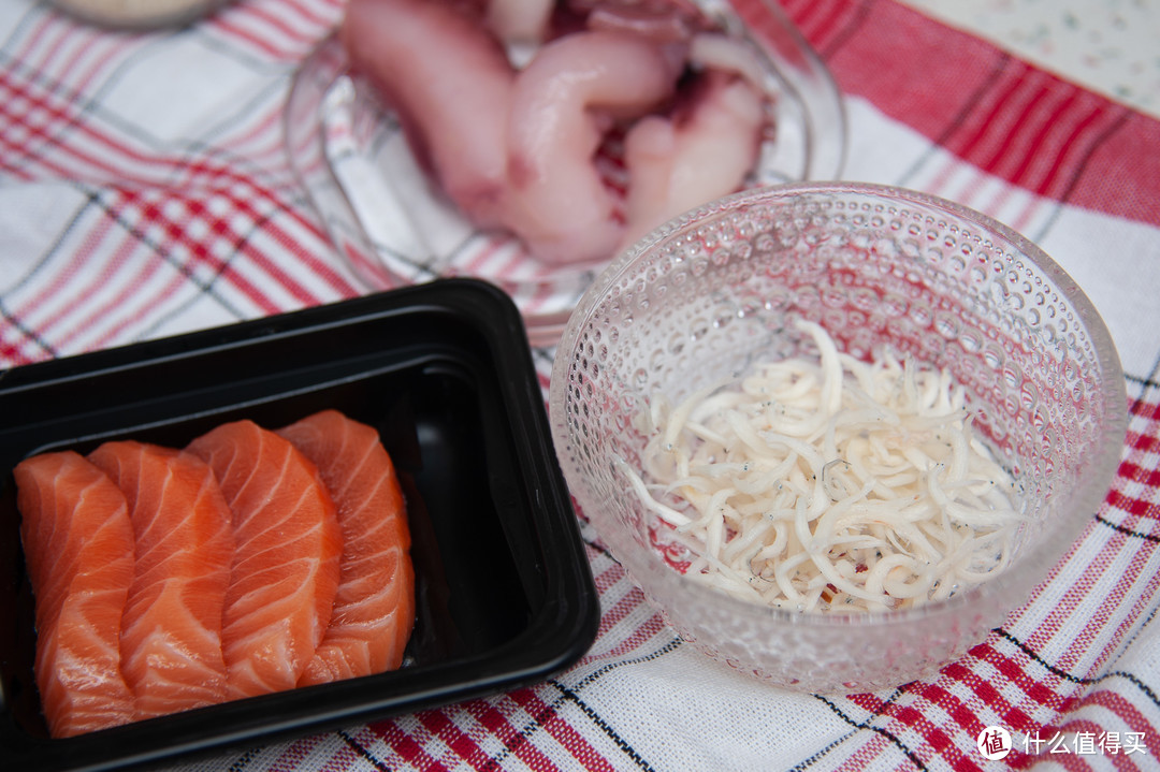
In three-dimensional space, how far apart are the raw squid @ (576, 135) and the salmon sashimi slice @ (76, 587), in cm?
I get 18.8 centimetres.
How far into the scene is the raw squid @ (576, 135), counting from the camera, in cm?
Its depth is about 38.0 centimetres.
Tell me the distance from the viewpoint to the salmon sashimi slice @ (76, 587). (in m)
Close to 0.282 metres.
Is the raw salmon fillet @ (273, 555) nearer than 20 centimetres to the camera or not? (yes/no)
No.
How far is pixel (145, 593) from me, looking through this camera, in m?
Close to 0.283 metres.
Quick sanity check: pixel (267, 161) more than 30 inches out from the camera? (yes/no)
No.
